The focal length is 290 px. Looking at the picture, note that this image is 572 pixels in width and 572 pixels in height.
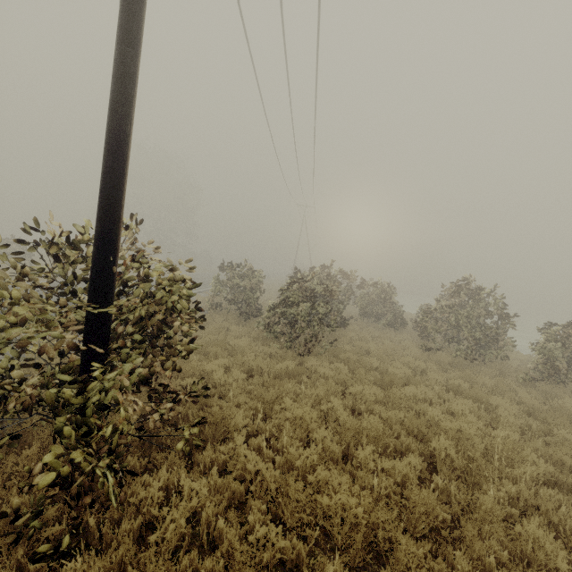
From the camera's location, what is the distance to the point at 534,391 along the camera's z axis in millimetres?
9117

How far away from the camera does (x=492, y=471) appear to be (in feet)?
17.3

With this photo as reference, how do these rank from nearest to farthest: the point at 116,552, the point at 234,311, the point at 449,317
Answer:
1. the point at 116,552
2. the point at 449,317
3. the point at 234,311

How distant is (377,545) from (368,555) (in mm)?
489

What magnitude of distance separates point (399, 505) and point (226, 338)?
745 cm

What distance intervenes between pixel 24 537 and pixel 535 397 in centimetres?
1241

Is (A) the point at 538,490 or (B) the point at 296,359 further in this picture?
(B) the point at 296,359

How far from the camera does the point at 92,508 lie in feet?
11.0

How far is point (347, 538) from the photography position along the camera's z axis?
3.50 meters

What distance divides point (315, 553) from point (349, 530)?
1.69 ft

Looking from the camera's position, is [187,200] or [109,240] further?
[187,200]

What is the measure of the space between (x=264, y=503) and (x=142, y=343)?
9.19 feet

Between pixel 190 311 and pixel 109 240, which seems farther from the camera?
pixel 190 311

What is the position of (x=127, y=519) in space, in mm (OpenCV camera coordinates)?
(-1799, 2651, 3244)

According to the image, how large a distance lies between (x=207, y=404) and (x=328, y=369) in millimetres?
4030

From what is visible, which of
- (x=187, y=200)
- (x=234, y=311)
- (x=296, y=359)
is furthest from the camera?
(x=187, y=200)

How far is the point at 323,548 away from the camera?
365cm

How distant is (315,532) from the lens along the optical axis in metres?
3.62
